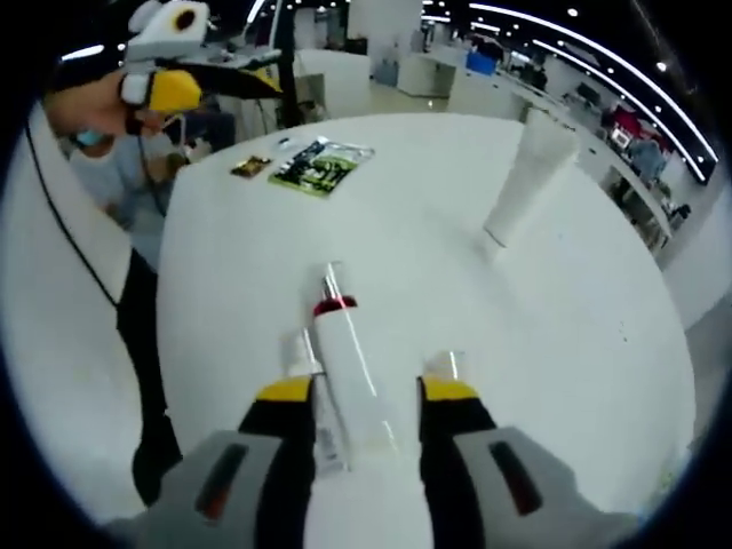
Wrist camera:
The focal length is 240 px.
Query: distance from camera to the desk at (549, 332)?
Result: About 0.220 meters
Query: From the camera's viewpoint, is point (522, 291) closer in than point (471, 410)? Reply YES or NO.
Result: NO
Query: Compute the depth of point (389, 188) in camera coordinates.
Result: About 0.333 meters
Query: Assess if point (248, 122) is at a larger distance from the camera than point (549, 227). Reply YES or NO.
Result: YES
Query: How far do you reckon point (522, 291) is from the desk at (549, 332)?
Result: About 0.064 meters
